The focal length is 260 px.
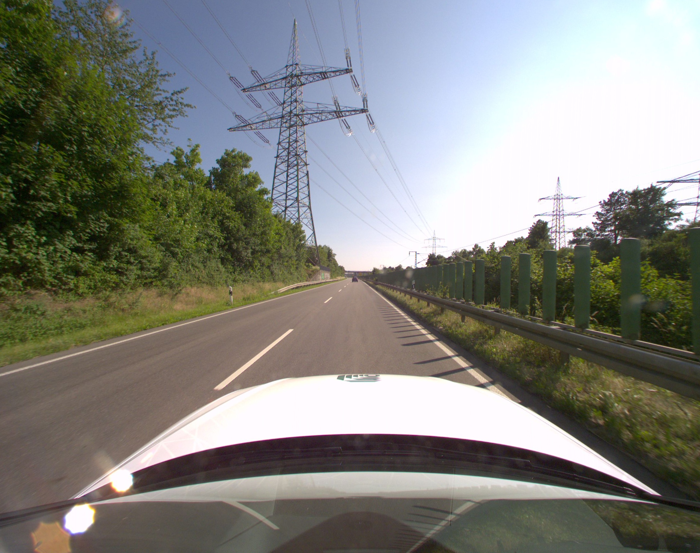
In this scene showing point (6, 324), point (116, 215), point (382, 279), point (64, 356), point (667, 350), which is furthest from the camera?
point (382, 279)

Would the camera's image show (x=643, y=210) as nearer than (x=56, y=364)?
No

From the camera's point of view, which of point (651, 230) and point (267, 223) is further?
point (651, 230)

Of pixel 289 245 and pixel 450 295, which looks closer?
pixel 450 295

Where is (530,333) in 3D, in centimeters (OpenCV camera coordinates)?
(295, 98, 438)

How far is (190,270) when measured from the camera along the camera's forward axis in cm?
1632

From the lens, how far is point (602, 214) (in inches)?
1805

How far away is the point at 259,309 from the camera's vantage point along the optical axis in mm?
12322

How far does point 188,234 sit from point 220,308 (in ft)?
21.8

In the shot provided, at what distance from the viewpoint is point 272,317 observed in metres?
9.94

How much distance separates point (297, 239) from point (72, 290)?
39519mm

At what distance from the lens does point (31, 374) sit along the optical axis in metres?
4.23

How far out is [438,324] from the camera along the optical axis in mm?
8290

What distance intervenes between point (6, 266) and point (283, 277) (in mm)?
28244

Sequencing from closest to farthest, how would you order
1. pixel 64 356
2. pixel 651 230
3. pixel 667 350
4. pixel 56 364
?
pixel 667 350, pixel 56 364, pixel 64 356, pixel 651 230

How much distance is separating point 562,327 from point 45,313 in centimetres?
1291

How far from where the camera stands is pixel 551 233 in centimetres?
5586

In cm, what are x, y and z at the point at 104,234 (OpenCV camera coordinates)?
(-1018, -161, 1066)

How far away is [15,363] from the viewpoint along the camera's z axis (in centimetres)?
480

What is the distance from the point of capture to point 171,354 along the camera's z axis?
5.22 meters

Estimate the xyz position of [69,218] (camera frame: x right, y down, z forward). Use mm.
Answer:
(-10050, -1965, 9221)

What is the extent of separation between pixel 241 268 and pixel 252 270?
2232mm

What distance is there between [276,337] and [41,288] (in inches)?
352
